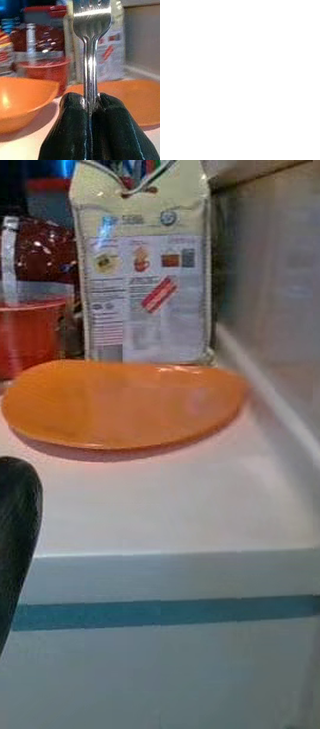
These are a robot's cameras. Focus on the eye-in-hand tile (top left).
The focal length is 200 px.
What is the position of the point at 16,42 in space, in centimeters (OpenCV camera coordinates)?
(-16.7, -9.9, 51.7)

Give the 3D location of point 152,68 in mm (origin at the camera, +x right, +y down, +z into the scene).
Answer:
(178, -28, 492)

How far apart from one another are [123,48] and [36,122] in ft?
1.007

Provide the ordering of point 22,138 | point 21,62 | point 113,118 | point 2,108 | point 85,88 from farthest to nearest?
point 21,62 > point 2,108 > point 22,138 > point 85,88 > point 113,118

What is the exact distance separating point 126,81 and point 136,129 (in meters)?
0.450

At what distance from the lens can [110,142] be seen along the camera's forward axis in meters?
0.063

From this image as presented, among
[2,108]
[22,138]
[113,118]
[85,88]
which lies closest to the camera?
[113,118]

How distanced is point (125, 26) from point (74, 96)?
0.502 metres

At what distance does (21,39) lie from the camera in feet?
1.691

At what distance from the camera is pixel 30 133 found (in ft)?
1.046

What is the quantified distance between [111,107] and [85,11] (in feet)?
0.235

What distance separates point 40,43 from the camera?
1.691ft

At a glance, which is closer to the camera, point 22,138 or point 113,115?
point 113,115

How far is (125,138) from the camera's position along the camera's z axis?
6.2 centimetres

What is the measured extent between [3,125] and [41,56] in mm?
265

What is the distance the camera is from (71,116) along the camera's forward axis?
2.83 inches

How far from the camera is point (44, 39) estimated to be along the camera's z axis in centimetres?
51.8

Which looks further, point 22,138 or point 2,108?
point 2,108

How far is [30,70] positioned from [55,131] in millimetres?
373

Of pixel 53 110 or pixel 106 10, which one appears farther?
pixel 53 110

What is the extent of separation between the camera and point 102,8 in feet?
0.403

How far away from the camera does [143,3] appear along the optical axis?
446 mm

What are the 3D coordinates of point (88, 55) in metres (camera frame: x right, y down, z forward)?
(0.005, -0.014, 0.115)
